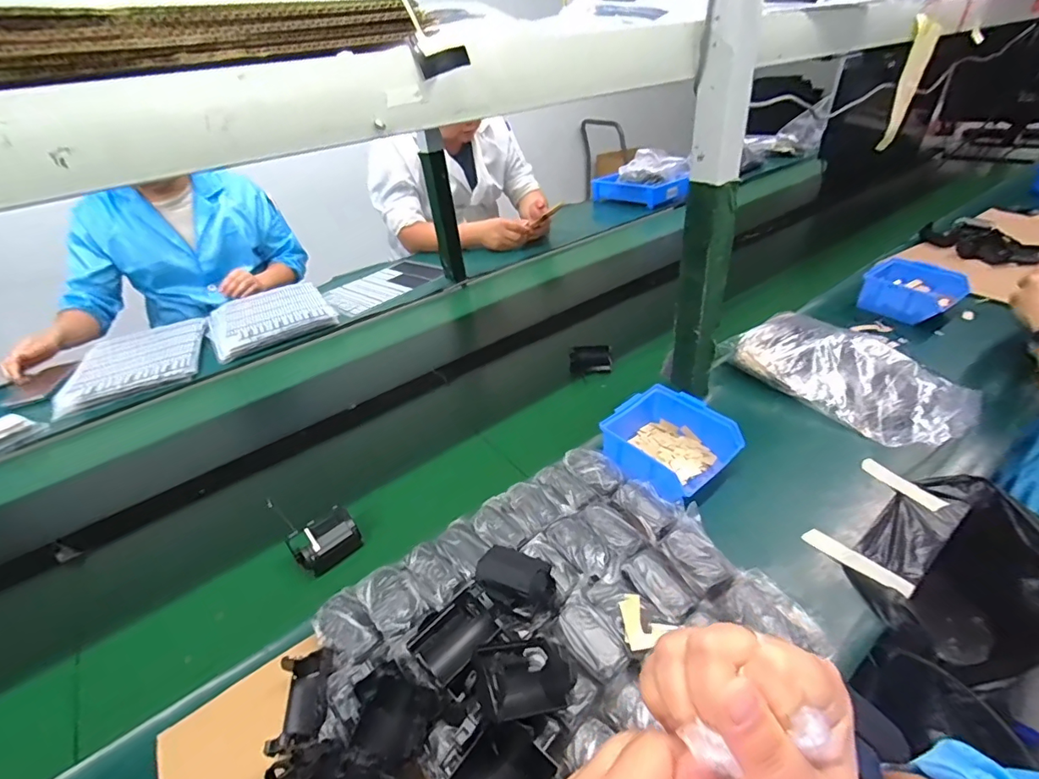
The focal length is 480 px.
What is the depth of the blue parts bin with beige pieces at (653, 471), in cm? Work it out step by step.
Opposite edges: (631, 397), (713, 479)
Physical size ≈ 14.8 cm
Size in pixels = √((713 - 631)² + (479 - 397)²) = 116 px
Depth = focal length × physical size / size in pixels = 480 × 14.8 / 116 = 61.2 cm
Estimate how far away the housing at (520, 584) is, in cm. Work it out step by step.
Opposite edges: (477, 563), (555, 596)
Physical size ≈ 7.8 cm
Size in pixels = √((555 - 477)² + (596 - 563)²) = 85 px
Depth = focal length × physical size / size in pixels = 480 × 7.8 / 85 = 44.0 cm
